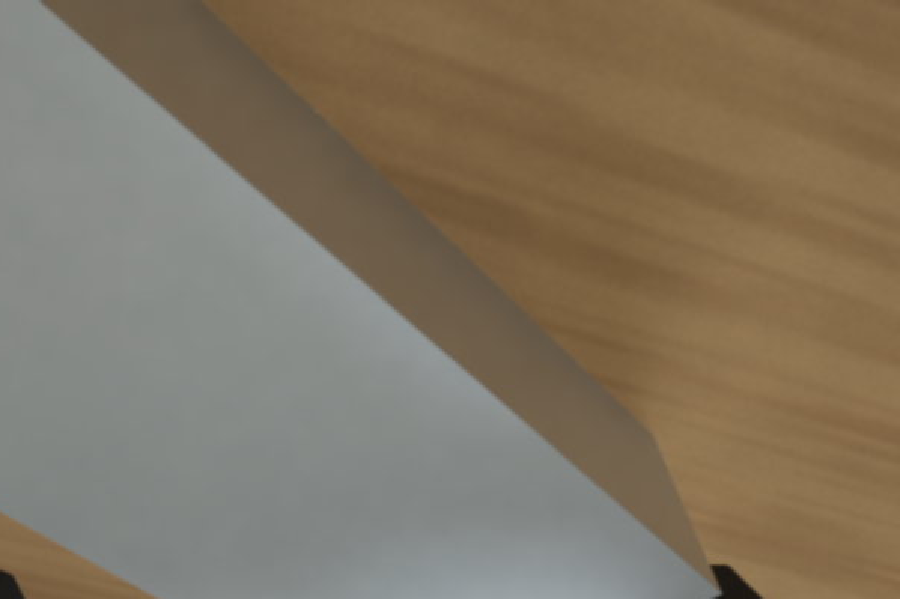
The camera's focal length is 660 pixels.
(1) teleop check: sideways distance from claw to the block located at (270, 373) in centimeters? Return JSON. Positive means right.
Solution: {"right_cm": -0.6}
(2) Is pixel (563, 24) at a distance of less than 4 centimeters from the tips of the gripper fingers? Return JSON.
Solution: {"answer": false}
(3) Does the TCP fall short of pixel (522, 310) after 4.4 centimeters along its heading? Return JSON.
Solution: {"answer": false}
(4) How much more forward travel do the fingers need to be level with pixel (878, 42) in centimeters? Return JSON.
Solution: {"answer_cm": 2.2}
